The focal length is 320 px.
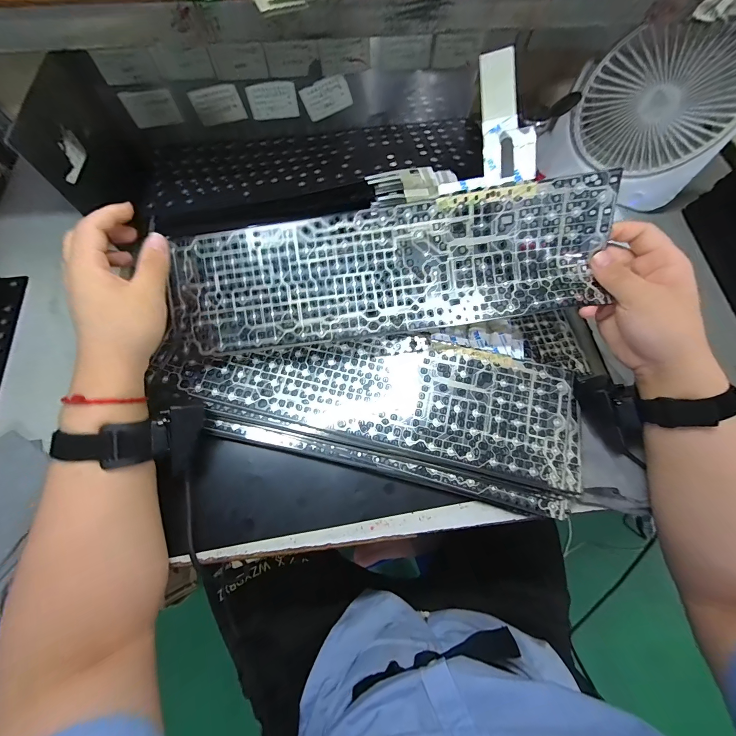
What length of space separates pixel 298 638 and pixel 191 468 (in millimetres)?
320

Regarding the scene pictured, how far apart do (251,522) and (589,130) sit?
2.233ft

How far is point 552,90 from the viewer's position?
644mm

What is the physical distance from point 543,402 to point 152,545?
0.397 meters

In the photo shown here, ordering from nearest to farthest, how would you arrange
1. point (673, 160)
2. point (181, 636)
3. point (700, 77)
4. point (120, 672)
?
point (120, 672), point (700, 77), point (673, 160), point (181, 636)

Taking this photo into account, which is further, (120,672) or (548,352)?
(548,352)

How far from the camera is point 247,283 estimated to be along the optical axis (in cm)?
32.3

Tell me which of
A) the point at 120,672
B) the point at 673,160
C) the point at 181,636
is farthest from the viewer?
the point at 181,636

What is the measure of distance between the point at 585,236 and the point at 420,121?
0.325 m

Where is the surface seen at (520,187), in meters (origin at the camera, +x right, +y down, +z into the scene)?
(0.136, -0.161, 0.282)

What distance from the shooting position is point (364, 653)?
0.417 meters

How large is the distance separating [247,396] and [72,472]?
0.476ft

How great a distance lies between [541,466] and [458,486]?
83 mm

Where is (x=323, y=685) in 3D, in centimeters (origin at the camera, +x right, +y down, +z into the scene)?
(-5.8, 41.4, 41.2)

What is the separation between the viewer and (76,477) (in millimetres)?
245

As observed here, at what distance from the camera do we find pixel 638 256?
0.952ft

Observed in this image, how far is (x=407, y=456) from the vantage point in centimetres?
31.9

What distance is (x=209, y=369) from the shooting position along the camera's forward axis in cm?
34.8

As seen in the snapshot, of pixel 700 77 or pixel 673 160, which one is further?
pixel 673 160

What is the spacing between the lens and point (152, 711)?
23.7 cm

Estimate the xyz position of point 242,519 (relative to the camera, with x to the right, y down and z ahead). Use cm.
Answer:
(-12.6, 15.2, 31.9)

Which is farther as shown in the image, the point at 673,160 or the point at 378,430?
the point at 673,160

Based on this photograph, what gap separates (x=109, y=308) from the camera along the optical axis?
0.845 ft
